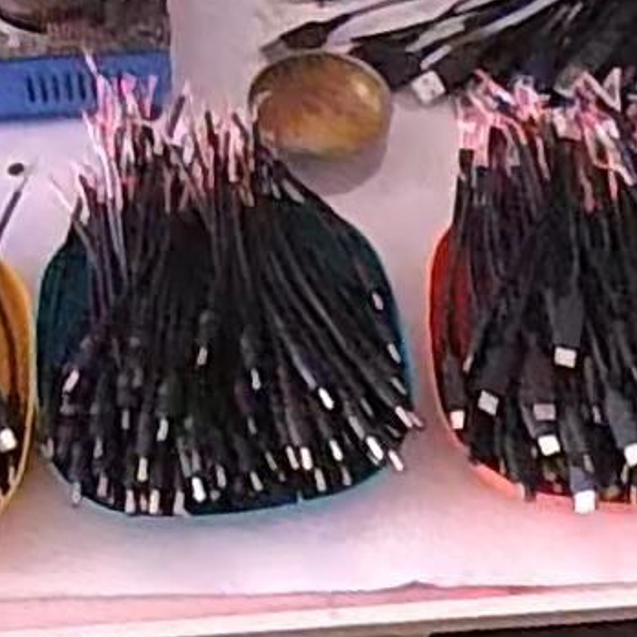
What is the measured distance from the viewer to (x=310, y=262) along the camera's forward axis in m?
0.458

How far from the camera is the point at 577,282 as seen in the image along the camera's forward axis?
449mm

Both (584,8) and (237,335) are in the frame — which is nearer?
(237,335)

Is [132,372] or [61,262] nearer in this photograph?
[132,372]

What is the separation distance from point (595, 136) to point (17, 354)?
0.797 feet

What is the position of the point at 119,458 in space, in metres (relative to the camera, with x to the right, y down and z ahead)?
(-0.067, 0.047, 0.404)

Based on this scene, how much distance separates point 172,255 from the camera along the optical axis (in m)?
0.447

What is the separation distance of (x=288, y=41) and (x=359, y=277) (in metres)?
0.173

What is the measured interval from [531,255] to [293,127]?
131mm

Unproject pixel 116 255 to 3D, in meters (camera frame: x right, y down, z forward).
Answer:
(-0.076, -0.024, 0.449)

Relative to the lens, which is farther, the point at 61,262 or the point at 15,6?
the point at 15,6

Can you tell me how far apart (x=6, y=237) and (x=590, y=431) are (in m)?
0.234

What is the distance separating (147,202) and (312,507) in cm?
13.3

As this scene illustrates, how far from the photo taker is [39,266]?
0.468m

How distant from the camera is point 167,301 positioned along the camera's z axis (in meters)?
0.435

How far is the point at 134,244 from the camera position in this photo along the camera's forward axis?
45.0cm

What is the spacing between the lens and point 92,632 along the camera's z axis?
42.0cm

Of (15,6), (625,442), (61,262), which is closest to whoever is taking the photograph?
(625,442)

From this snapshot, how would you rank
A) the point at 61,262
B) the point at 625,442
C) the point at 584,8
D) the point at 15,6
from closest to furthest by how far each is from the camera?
1. the point at 625,442
2. the point at 61,262
3. the point at 15,6
4. the point at 584,8

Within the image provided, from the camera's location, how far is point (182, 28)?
0.580 meters

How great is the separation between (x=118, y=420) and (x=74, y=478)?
2.5 cm

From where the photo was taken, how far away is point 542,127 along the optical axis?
49.1cm

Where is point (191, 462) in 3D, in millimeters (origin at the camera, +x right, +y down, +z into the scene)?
(-43, 48, 403)
